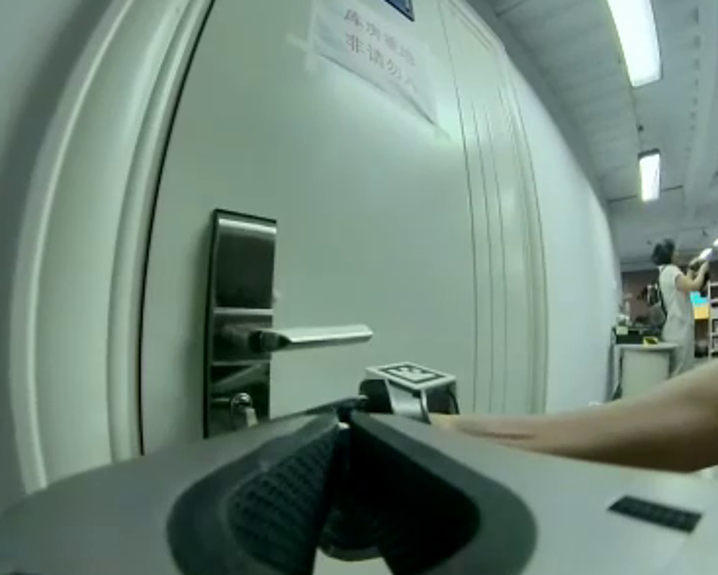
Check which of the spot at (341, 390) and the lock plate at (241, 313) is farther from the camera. the spot at (341, 390)
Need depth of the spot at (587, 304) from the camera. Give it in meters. Close to 1.223 m.
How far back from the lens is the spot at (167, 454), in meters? I'd say 0.067 m.
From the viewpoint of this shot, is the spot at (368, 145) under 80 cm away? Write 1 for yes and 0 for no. 1
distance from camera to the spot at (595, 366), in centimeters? It's 134.9 cm away.
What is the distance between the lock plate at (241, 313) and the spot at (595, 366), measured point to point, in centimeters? 180.6 cm or so.
